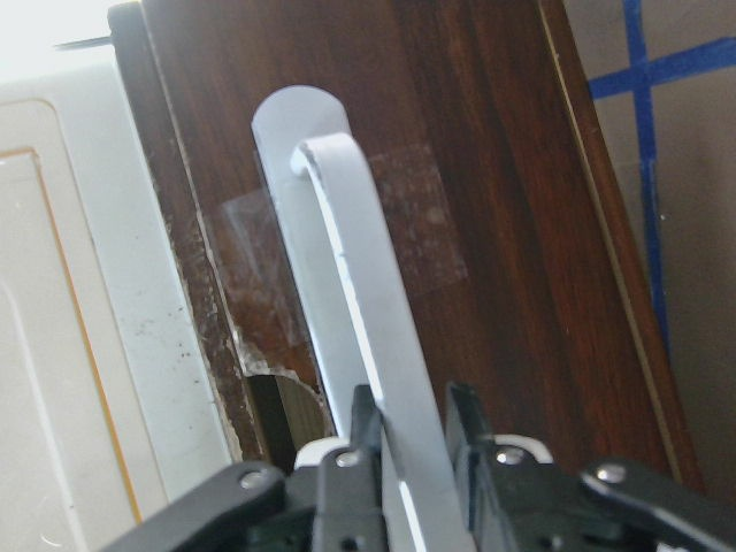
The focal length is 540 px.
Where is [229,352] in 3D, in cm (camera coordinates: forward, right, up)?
(21.3, -5.9, -3.1)

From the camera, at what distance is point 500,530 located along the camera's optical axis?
88 mm

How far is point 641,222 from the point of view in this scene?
0.256m

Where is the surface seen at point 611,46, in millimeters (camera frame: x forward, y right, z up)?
(244, 106, 103)

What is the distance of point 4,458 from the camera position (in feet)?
0.651

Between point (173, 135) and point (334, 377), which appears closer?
point (334, 377)

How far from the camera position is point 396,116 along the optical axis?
24.0cm

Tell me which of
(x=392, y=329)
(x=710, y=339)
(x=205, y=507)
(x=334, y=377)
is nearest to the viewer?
(x=205, y=507)

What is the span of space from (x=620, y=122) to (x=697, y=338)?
0.106 meters

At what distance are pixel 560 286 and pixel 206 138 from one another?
0.170 metres

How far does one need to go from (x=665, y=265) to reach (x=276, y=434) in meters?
0.190

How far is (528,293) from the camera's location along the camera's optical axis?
0.248m

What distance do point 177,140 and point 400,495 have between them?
157 mm

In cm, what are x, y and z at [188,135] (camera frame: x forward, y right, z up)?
(21.6, -7.6, 5.6)

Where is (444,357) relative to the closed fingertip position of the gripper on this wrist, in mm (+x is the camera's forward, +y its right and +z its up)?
(78, 18, 2)

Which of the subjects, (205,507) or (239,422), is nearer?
(205,507)

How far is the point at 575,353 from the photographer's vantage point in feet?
0.825

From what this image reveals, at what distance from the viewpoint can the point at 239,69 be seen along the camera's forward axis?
22.3 cm

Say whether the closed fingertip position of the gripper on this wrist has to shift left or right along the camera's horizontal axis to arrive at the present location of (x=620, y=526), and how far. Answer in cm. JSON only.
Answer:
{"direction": "right", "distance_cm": 3.4}

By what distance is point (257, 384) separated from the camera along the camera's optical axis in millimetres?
216

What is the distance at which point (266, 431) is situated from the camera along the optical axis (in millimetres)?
215

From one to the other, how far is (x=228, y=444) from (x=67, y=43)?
0.173m

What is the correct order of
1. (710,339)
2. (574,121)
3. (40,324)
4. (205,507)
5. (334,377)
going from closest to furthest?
1. (205,507)
2. (334,377)
3. (40,324)
4. (710,339)
5. (574,121)

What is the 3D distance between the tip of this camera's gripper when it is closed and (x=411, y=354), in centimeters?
2.4

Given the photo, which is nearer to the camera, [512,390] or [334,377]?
[334,377]

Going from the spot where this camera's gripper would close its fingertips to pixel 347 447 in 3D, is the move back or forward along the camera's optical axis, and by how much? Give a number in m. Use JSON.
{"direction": "back", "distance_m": 0.047}

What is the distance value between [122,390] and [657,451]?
0.242 metres
